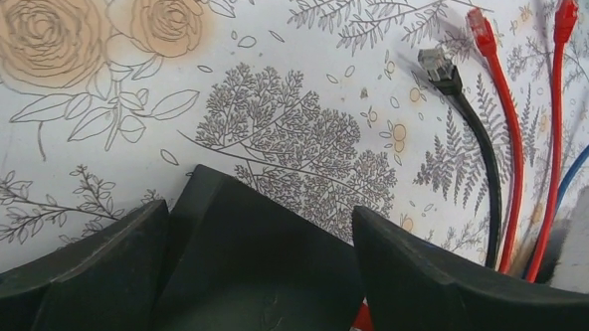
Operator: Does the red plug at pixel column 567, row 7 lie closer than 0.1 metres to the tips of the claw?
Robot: No
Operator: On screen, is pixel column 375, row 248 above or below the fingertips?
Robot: Below
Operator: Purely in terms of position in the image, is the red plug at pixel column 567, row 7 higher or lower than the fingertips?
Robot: Higher
